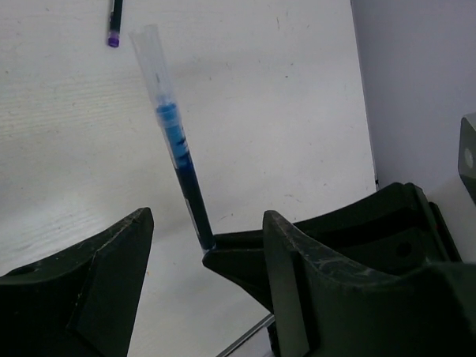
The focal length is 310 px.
fingertip-to-dark pen @ <115, 20> lateral offset: left 8.7 cm
fingertip-to-blue pen @ <148, 51> lateral offset: left 6.3 cm
lens-to-blue pen @ <148, 51> distance: 30.2 cm
